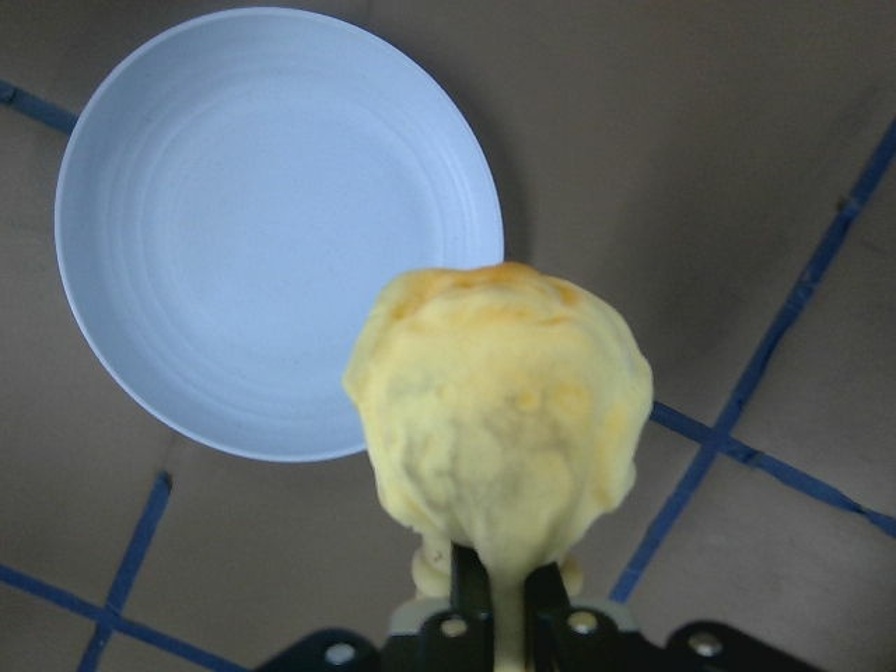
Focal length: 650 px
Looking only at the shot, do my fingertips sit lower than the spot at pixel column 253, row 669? No
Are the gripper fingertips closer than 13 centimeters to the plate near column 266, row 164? No
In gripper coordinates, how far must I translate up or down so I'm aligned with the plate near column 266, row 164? Up by 12.1 centimeters
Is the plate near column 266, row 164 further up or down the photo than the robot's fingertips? Up
